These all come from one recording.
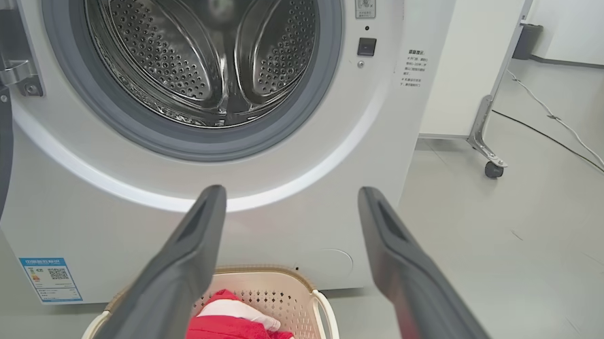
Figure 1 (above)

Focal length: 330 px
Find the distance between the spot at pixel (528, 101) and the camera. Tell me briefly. 186 centimetres.
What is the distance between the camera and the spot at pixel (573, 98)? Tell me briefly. About 202 centimetres from the camera.
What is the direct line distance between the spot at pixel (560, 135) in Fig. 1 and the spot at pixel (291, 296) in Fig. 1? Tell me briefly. It comes to 156 centimetres.
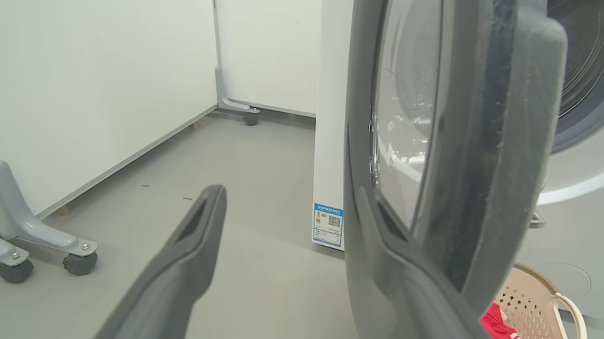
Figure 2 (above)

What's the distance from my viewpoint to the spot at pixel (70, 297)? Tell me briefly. About 63 centimetres.
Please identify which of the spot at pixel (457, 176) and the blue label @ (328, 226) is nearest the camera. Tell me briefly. the spot at pixel (457, 176)
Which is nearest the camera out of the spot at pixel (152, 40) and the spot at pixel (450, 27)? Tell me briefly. It looks like the spot at pixel (450, 27) is nearer.
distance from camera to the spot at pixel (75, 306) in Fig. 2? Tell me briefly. Roughly 61 centimetres.
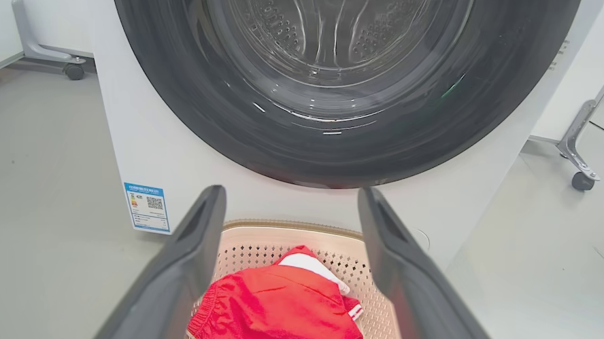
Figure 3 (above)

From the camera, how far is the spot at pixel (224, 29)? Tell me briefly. Somewhere near 40 centimetres.
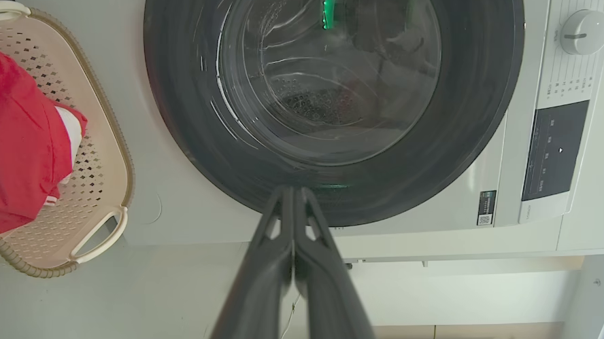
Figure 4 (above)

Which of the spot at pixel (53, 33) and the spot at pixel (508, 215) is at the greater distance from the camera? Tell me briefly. The spot at pixel (508, 215), by depth.
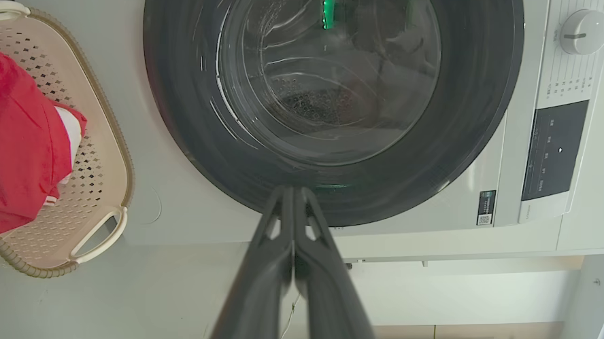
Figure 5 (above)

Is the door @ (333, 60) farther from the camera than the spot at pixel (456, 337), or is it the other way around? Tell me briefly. Looks like the spot at pixel (456, 337).
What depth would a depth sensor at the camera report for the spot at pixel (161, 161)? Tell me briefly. 52 centimetres from the camera.
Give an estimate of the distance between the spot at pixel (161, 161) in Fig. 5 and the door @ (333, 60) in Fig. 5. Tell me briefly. approx 31 centimetres
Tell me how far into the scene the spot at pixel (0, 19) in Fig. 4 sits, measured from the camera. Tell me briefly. Somewhere near 31 centimetres.
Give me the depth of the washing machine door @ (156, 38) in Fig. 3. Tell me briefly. Looks like 37 centimetres.
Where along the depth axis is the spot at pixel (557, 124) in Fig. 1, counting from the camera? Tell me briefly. Looks like 160 centimetres.
